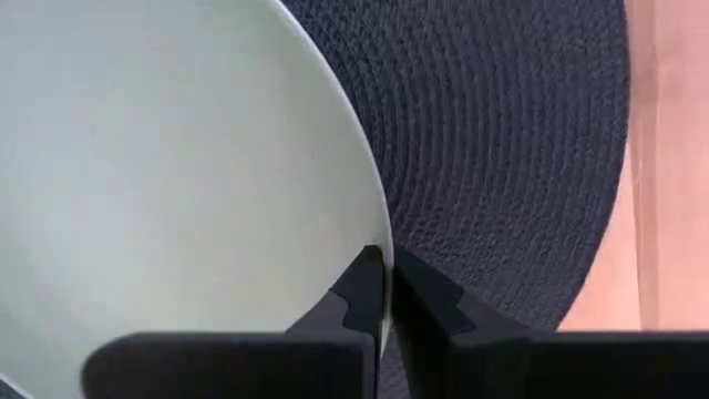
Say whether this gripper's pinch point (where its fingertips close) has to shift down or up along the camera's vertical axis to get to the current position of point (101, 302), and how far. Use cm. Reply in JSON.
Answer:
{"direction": "down", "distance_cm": 2.6}

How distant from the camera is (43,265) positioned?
156mm

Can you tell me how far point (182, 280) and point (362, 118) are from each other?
10.9 centimetres

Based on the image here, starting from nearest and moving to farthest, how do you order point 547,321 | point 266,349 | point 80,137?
point 266,349 < point 80,137 < point 547,321

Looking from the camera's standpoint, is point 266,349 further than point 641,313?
No

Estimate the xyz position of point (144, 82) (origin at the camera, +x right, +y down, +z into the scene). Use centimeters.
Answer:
(-7.6, -4.3, 12.8)

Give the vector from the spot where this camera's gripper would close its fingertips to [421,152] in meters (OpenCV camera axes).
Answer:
(0.020, -0.043, 0.058)

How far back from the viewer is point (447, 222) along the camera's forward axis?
17.5 centimetres

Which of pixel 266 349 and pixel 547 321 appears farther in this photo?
pixel 547 321

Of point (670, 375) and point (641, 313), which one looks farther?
point (641, 313)

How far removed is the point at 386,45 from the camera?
158mm

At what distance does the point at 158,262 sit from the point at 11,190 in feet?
0.212

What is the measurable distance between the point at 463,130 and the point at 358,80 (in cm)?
5.4

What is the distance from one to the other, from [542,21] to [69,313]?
0.819ft

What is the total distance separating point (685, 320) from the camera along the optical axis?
0.193 metres

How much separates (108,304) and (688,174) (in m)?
0.285

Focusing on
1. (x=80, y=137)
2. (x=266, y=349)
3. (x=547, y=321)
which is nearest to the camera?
(x=266, y=349)

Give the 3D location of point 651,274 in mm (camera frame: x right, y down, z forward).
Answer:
(155, 38, 187)

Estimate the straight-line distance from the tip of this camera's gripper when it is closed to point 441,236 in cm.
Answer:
7.4

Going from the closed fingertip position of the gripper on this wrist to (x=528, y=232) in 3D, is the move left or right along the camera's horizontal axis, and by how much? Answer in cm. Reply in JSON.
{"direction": "right", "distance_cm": 7.5}

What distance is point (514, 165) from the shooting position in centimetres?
17.1

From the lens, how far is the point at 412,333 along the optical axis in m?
0.079

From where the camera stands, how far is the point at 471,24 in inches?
6.19

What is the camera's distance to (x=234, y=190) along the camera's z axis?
140mm

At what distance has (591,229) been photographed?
0.180 m

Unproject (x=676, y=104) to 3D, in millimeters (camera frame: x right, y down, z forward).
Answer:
(153, -47, 170)

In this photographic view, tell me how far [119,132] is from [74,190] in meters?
0.035
